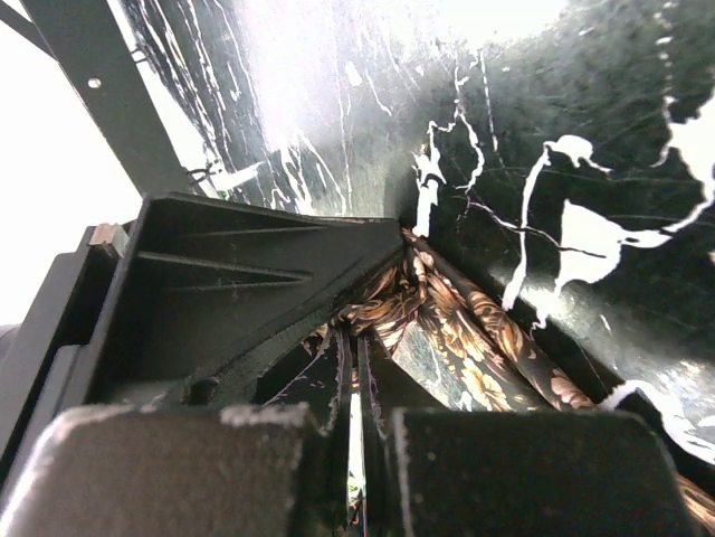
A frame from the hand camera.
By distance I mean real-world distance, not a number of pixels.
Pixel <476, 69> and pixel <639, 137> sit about 0.03 m from each other.
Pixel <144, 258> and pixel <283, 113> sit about 0.10 m from each other.
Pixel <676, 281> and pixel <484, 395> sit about 0.09 m from each other.
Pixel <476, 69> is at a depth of 0.09 m.
